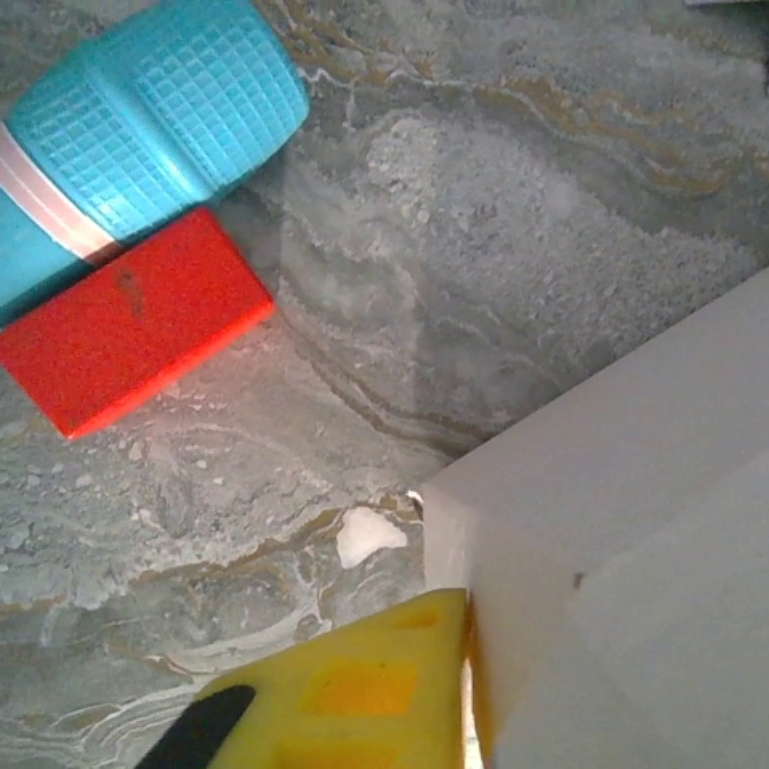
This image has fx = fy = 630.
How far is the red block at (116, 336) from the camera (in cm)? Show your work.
Actual size ≈ 5.9 cm
Opposite edges: (29, 395), (240, 255)
Size in the image = √((240 − 29)² + (395 − 255)²) = 253 px
Depth = focal length × actual size / size in the image = 630 × 5.9 / 253 = 14.7 cm
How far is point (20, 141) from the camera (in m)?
0.136
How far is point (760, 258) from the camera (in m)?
0.231
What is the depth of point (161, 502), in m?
0.183
